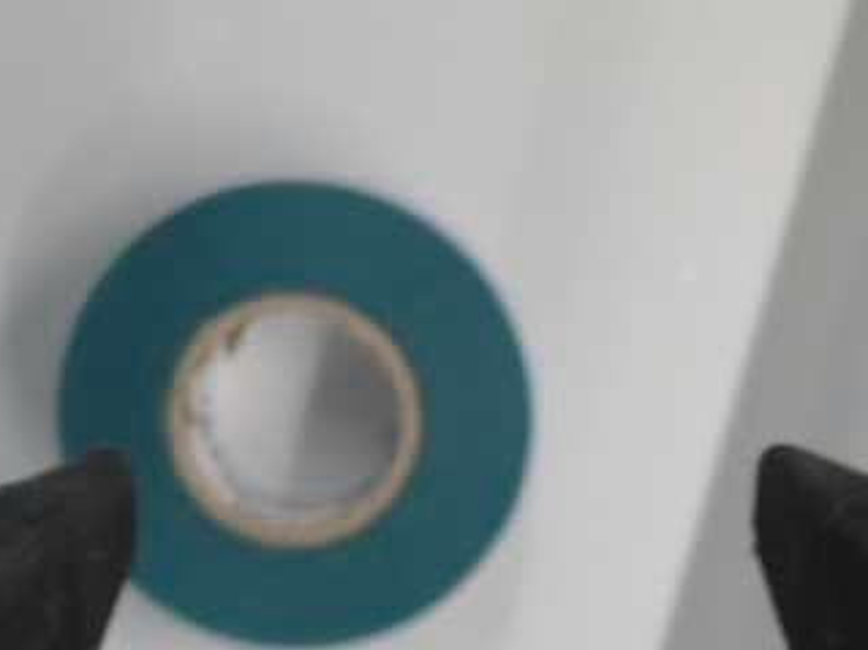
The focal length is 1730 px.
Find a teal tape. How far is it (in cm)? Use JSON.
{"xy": [246, 243], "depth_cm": 24.0}
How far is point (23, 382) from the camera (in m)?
0.270
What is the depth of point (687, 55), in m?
0.262
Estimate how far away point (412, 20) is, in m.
0.261
